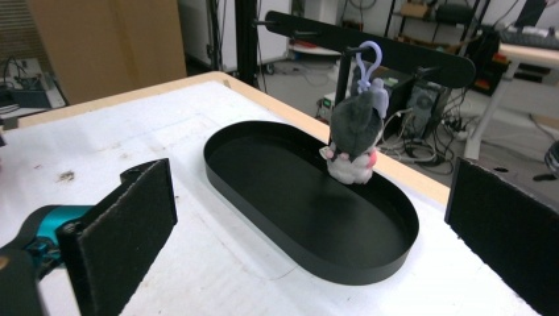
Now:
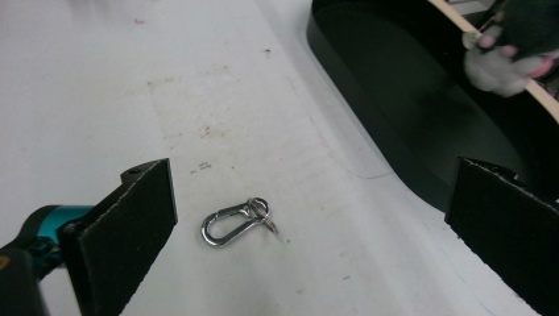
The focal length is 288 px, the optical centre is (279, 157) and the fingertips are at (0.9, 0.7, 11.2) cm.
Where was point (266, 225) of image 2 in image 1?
out of view
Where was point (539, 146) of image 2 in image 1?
[402, 209]
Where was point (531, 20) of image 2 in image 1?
[342, 137]
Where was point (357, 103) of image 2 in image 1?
[256, 219]
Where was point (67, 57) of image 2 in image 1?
out of view
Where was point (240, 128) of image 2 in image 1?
[162, 272]
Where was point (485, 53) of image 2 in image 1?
[334, 160]
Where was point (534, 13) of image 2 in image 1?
[341, 133]
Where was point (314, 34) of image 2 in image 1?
[211, 174]
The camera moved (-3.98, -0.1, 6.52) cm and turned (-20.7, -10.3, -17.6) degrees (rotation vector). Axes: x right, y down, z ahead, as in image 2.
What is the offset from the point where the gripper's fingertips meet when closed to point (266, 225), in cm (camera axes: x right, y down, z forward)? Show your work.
Match in image 1: out of view, so can't triangulate
Depth by eye: about 19.8 cm
Right of the camera = (x - centre x) * depth / focal length = (266 - 279) * 19.8 / 288 = -0.9 cm
Down from the camera = (y - centre y) * depth / focal length = (225 - 157) * 19.8 / 288 = 4.7 cm
From the fingertips = (right, down, depth) - fingertips = (-0.9, 4.7, 19.8) - (0.9, 0.7, 11.2) = (-1.8, 4.0, 8.6) cm
If I closed now, would that point be between the fingertips? no
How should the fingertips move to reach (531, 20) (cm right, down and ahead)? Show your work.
Match in image 1: (342, 137)
Lens distortion: small
With the camera's turn undone = (342, 137) rotated by (20.7, 10.3, 17.6) degrees = (428, 54)
Disparity in x = 428 - 531 = -103 px
Pixels from centre = 428 - 279 = 149 px
Depth = (focal length * move right - pixels from centre * move ahead) / disparity = (288 * (-3.98) - 149 * 6.52) / (-103) = (-1146.24 - 971.48) / (-103) = -2117.72 / (-103) = 20.6 cm
Right of the camera: about 18.2 cm
Down from the camera: about -9.9 cm
From the fingertips = (right, down, depth) - fingertips = (18.2, -9.9, 20.6) - (0.9, 0.7, 11.2) = (17.3, -10.6, 9.4) cm
If I closed now, would that point be between the fingertips? no
